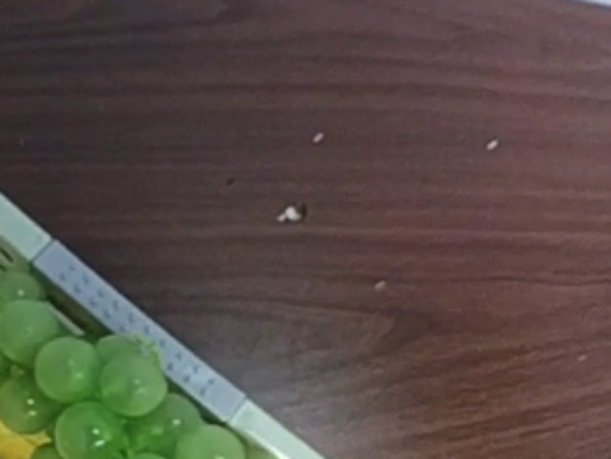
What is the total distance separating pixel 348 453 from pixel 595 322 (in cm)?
17.1

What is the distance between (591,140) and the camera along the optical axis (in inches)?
17.02

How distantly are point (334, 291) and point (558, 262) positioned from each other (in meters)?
0.14

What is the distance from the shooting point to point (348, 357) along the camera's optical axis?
0.32 meters

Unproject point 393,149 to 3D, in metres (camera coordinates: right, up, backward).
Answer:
(0.048, 0.043, -0.374)

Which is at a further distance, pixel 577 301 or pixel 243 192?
pixel 577 301

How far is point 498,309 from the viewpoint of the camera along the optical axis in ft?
1.17

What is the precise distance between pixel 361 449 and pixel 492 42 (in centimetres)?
27.9

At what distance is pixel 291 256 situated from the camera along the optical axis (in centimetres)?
32.8

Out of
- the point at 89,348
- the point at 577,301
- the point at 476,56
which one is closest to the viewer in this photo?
the point at 89,348

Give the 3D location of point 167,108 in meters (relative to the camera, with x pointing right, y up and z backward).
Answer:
(-0.069, 0.061, -0.338)

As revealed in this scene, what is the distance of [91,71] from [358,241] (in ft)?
0.53

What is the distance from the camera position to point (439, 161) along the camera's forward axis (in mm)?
381

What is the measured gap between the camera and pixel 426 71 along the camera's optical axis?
40.6cm

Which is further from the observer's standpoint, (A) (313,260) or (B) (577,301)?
(B) (577,301)

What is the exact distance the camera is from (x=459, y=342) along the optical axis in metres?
0.34

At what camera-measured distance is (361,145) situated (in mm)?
368

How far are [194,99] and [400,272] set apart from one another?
13.6cm

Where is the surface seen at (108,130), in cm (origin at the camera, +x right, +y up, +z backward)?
(-9.5, 4.7, -32.2)

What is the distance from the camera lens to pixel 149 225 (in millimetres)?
311

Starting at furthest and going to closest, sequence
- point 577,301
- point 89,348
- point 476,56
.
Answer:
point 476,56, point 577,301, point 89,348

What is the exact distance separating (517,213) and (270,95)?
155 millimetres

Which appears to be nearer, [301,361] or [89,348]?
[89,348]
